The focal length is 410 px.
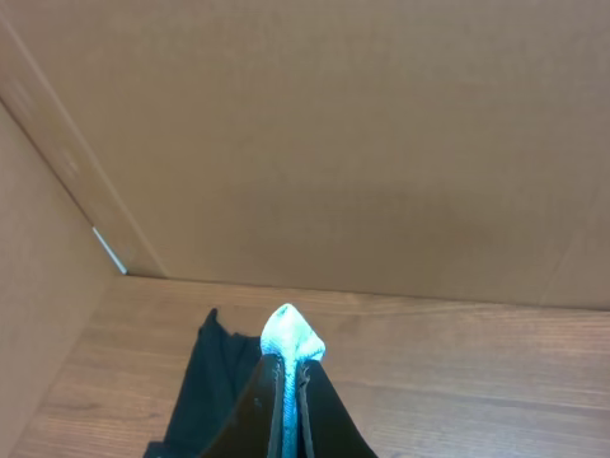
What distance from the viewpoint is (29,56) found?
19.21 inches

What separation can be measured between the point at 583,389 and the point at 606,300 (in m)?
0.152

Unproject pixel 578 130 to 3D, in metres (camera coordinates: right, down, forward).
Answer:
(0.292, -0.105, 0.444)

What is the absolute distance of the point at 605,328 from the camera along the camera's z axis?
2.117 ft

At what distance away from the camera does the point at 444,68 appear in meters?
0.416

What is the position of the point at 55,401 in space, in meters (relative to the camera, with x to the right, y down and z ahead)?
(-0.411, 0.283, 0.662)

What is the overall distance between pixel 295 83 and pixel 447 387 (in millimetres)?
476

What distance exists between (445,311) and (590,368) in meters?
0.213

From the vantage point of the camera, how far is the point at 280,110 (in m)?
0.483

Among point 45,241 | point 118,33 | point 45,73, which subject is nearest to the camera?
point 118,33

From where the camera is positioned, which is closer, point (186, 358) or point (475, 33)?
point (475, 33)

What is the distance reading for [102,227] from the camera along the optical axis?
28.81 inches

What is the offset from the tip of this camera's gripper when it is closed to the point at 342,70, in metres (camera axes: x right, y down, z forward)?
(0.043, -0.200, 0.339)

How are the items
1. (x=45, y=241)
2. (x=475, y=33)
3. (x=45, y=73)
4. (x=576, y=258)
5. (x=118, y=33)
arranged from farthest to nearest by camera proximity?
(x=45, y=241) > (x=576, y=258) > (x=45, y=73) > (x=118, y=33) > (x=475, y=33)

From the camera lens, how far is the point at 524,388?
1.957 ft

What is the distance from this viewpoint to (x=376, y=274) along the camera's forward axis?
0.690m

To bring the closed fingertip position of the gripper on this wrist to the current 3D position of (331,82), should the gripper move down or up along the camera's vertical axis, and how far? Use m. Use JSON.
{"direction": "up", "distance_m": 0.192}

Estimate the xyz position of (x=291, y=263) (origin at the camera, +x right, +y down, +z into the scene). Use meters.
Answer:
(-0.023, 0.060, 0.710)

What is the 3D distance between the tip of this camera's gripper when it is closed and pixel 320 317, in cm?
63.4

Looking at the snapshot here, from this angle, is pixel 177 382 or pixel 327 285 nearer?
pixel 177 382

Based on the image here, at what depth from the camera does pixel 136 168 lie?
601 millimetres

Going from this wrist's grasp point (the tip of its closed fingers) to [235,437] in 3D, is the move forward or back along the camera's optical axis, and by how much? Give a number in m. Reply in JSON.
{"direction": "back", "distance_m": 0.036}

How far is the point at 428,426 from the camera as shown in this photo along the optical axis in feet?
1.886

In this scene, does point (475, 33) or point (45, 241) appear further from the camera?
point (45, 241)

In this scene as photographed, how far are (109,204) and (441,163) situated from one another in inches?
20.55

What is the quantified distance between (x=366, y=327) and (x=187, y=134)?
417 millimetres

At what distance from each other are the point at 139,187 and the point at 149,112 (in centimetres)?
15.3
